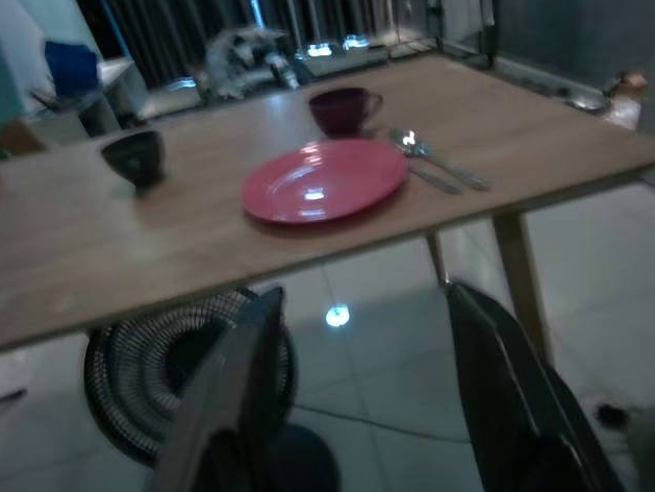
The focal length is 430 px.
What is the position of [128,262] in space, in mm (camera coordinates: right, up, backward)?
(-224, -18, -487)

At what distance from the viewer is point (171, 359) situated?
0.70 metres

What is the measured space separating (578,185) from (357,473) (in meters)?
0.79

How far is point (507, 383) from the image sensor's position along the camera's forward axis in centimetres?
7.4

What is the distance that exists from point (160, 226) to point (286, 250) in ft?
0.66

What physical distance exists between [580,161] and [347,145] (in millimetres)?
277

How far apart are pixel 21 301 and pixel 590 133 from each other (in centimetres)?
66.9

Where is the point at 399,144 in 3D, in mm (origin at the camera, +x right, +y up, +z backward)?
(98, 139, -589)

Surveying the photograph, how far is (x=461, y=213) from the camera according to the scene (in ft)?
1.40

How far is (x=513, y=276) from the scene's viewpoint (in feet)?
1.97

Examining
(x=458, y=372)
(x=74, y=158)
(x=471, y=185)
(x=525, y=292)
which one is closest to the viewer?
(x=458, y=372)

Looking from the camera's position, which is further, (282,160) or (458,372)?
(282,160)

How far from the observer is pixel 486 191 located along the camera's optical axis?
44.8 cm

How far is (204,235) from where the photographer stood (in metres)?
0.50

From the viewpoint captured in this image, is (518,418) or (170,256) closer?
(518,418)

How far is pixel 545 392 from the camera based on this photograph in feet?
0.23

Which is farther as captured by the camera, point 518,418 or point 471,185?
point 471,185

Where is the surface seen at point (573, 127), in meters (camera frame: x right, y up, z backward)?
(0.300, 0.144, -0.522)

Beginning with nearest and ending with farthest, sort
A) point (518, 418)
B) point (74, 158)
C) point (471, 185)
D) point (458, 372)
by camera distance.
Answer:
point (518, 418) → point (458, 372) → point (471, 185) → point (74, 158)

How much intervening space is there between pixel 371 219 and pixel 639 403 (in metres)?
0.92

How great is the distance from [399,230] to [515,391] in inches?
13.92

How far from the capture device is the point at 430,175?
1.635 feet

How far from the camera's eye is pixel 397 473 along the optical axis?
3.054ft
